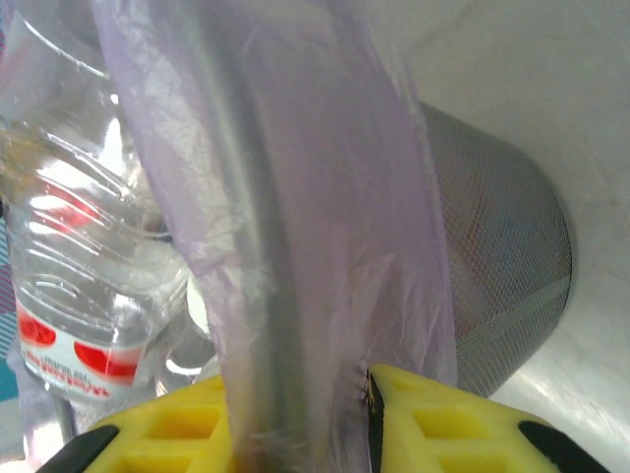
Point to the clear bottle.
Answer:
[69,247]

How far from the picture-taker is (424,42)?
34.4 cm

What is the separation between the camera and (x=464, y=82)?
0.320 metres

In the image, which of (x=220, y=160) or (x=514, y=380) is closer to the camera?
(x=220, y=160)

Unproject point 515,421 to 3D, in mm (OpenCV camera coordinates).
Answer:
(34, 30, 63)

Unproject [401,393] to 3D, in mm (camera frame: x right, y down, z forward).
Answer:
(17, 30, 73)

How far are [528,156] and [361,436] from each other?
27.6 cm

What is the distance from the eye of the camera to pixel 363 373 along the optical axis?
0.271 ft

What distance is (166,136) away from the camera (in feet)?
0.222

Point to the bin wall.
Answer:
[502,277]

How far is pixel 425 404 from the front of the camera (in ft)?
0.227

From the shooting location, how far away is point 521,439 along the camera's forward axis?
58 mm

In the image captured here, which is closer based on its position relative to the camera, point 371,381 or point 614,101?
point 371,381

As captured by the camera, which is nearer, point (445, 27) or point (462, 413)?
point (462, 413)

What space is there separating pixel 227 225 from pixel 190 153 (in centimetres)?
1.4

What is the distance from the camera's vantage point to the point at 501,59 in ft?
0.975

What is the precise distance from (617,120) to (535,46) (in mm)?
79

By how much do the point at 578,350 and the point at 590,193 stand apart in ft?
0.359

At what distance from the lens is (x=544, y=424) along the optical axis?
0.206 feet
